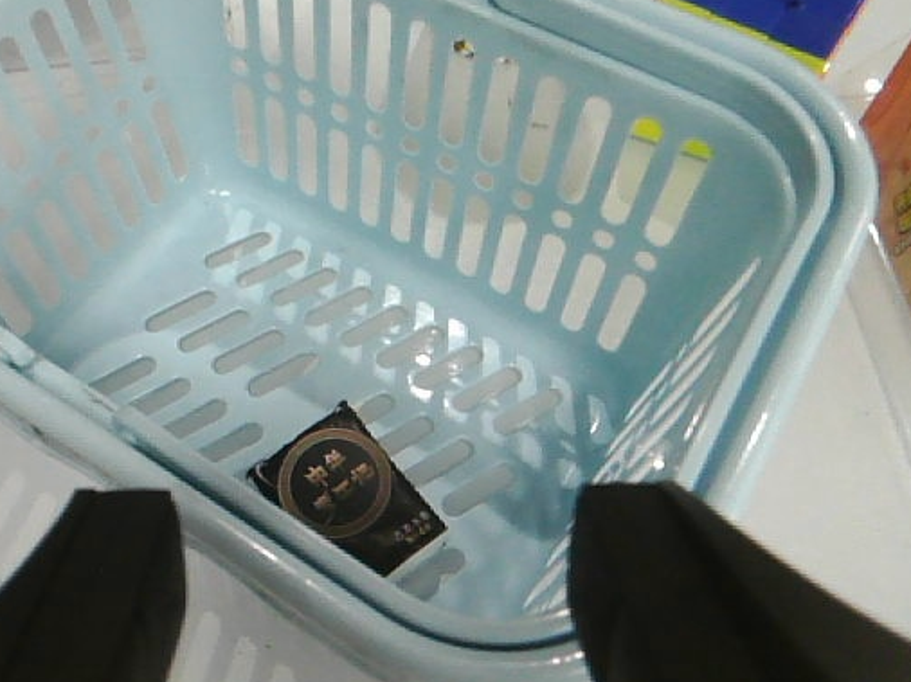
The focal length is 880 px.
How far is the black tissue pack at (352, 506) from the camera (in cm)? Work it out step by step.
Actual span ≈ 6.9 cm
Edge pixels: (297, 438), (400, 565)
Span in pixels = √((400 − 297)² + (565 − 438)²) = 164 px
Distance from the camera = focal length × actual span ÷ span in pixels = 880 × 6.9 ÷ 164 = 37.0 cm
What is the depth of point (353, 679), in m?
0.365
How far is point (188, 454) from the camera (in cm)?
21.8
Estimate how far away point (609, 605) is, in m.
0.098
